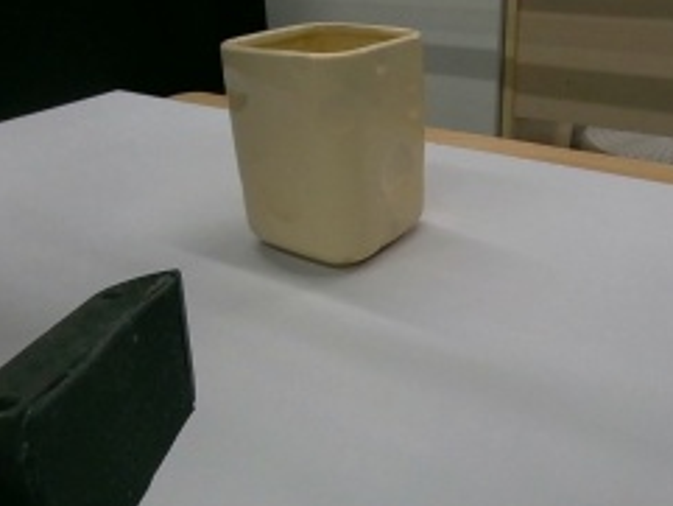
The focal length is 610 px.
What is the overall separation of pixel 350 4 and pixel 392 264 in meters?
1.475

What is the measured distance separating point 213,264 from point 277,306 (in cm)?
6.0

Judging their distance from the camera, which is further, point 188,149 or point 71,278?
point 188,149

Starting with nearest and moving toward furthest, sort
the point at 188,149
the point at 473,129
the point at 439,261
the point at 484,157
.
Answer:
the point at 439,261
the point at 484,157
the point at 188,149
the point at 473,129

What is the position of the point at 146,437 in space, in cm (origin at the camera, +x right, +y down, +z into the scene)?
(-2.4, 2.4, 8.2)

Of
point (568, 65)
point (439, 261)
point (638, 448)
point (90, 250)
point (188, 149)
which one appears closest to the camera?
point (638, 448)

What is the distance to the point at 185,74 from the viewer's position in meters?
1.322

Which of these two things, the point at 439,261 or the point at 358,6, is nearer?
the point at 439,261

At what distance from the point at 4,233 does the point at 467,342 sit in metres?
0.294

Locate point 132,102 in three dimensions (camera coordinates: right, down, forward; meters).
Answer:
(-0.208, -0.156, 0.658)

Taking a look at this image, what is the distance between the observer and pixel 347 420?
0.733ft

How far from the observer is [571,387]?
0.226 meters

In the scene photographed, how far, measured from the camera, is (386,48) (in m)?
0.280

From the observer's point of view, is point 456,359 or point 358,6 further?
point 358,6

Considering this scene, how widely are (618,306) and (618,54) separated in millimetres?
1275

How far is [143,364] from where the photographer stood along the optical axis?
82 mm

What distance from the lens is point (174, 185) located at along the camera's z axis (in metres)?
0.445

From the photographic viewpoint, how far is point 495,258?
0.316 metres

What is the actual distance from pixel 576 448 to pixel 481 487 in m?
0.038

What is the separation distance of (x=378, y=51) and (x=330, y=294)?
116 mm

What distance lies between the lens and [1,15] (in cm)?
96.7

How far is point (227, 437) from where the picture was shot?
22.3cm

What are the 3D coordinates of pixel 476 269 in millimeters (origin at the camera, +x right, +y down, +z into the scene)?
(73, 9, 309)
